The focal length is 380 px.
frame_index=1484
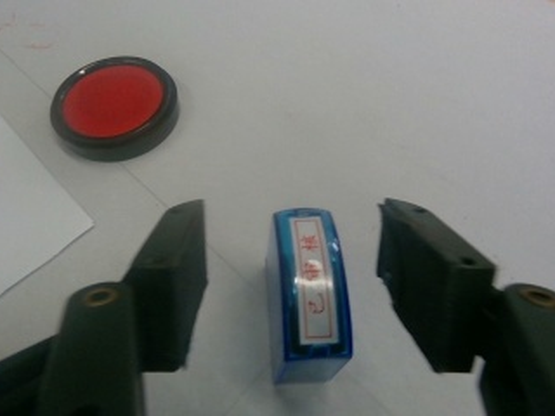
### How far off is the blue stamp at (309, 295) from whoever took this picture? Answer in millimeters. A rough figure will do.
Roughly 108 millimetres.

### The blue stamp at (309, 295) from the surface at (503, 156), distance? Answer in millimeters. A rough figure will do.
Roughly 158 millimetres.

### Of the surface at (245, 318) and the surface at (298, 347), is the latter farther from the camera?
Nope.

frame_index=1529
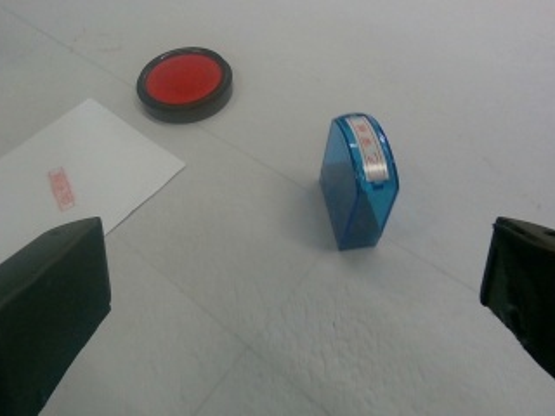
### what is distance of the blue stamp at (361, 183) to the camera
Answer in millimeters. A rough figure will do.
Roughly 167 millimetres.

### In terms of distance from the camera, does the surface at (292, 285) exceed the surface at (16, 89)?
Nope.

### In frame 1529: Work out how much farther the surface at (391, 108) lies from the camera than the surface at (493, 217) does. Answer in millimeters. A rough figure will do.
Roughly 48 millimetres.

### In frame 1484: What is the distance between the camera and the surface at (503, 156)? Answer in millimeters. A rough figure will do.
Roughly 206 millimetres.

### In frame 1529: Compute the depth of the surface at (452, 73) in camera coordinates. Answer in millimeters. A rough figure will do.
Roughly 283 millimetres.

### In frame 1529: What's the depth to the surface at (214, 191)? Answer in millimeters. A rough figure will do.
Roughly 229 millimetres.

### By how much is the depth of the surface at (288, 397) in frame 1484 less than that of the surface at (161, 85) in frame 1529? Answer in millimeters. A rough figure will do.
119 millimetres.

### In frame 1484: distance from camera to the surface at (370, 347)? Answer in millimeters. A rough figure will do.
Roughly 155 millimetres.

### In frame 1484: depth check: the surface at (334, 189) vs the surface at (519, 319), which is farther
The surface at (334, 189).

